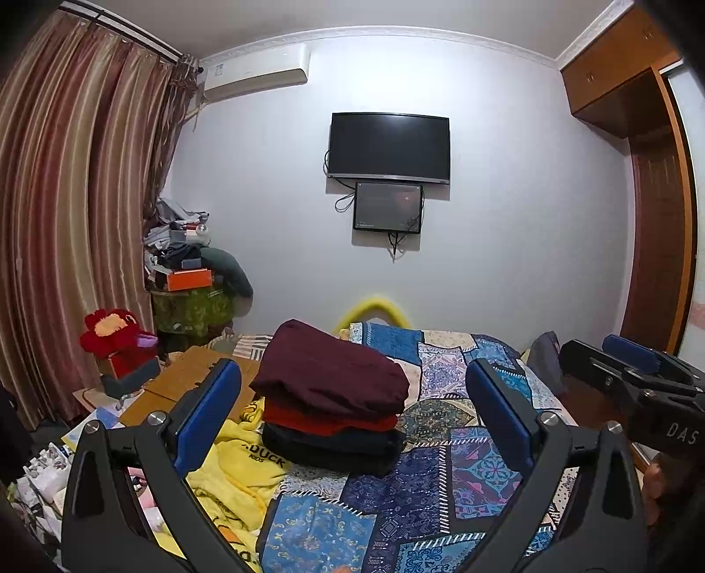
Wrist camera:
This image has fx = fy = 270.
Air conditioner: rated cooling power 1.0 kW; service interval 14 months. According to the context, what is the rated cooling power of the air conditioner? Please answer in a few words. 1.0 kW
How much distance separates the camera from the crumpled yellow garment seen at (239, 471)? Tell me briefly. The crumpled yellow garment seen at (239, 471) sits about 37 cm away.
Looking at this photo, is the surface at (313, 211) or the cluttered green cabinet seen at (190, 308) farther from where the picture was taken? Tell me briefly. My answer is the surface at (313, 211).
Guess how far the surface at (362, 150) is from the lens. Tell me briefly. Maybe 145 cm.
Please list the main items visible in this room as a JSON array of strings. ["air conditioner", "striped curtain", "wall-mounted screens", "folded fabric stack", "patchwork bed cover", "yellow fabric", "cardboard box", "red plush item", "brown wooden cabinet"]
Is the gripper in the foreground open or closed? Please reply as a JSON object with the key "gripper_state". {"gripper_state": "open"}
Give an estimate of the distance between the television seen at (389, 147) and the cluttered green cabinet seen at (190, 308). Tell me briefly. It comes to 149 cm.
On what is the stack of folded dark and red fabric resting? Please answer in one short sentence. The stack of folded fabric is resting on the patchwork-patterned bed cover.
